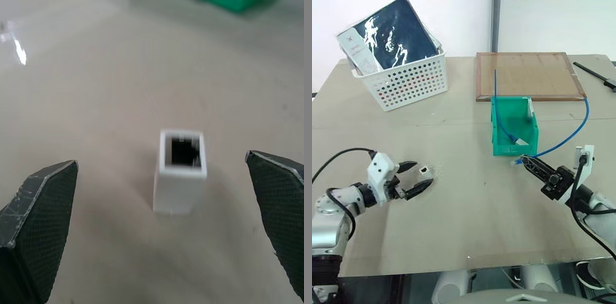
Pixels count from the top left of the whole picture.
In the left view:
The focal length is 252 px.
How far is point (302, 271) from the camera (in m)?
0.067
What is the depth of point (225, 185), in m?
0.108
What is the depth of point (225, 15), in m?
0.208
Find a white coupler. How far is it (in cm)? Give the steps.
Pixel: (180, 168)
Opposite edges: (155, 170), (206, 174)
Apparent span = √((206 − 155)² + (174 − 170)²) = 51 px
Physical span ≈ 1.7 cm
Distance from the camera = focal length × physical span / apparent span = 252 × 1.7 / 51 = 8.4 cm
